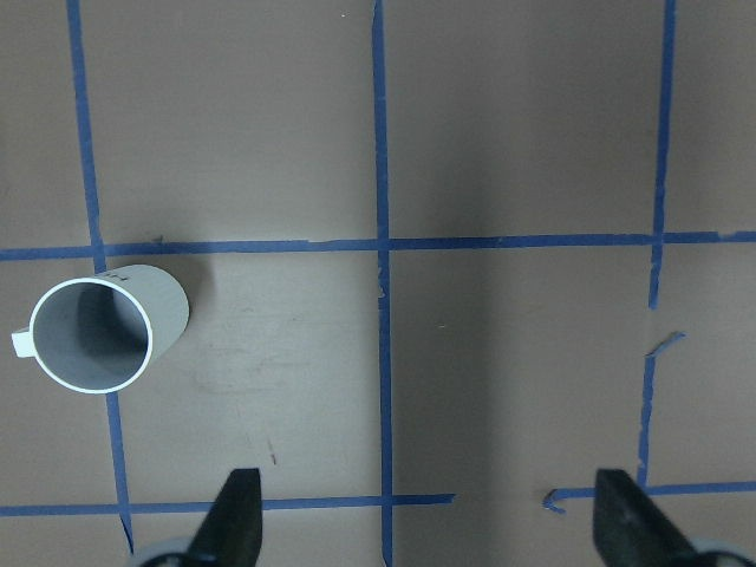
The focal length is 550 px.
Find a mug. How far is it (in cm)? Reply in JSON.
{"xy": [103, 325], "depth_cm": 46.0}
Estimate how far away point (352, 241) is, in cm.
46.4
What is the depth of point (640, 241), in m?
0.474
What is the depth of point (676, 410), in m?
0.503
